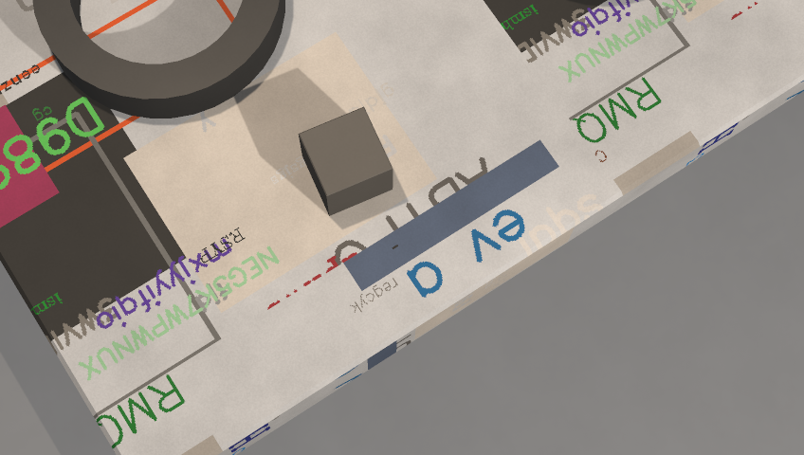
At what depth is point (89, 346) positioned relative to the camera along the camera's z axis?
0.606 m

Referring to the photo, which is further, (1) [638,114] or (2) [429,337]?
(2) [429,337]

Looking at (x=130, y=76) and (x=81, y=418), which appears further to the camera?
(x=81, y=418)

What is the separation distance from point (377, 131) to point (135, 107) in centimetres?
10.5

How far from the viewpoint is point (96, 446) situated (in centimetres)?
146.8

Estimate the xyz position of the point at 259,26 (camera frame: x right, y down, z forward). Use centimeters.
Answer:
(-6.1, -8.6, 62.0)

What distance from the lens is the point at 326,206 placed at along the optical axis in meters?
0.613

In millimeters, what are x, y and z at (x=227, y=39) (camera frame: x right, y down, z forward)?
(-75, -80, 618)

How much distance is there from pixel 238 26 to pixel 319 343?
140mm

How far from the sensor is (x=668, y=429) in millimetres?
1478

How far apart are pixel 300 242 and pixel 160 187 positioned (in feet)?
0.214

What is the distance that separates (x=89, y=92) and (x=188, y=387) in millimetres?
136

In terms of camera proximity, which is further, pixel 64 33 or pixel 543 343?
pixel 543 343

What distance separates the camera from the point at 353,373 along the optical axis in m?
0.618

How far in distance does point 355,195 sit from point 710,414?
957mm

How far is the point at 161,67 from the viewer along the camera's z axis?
2.016ft

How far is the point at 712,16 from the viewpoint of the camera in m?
0.649

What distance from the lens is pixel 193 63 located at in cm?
61.5

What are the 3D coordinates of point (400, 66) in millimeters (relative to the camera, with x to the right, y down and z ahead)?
(-1, -71, 641)

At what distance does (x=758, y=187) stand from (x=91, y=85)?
1067 millimetres

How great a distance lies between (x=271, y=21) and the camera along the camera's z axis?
621mm
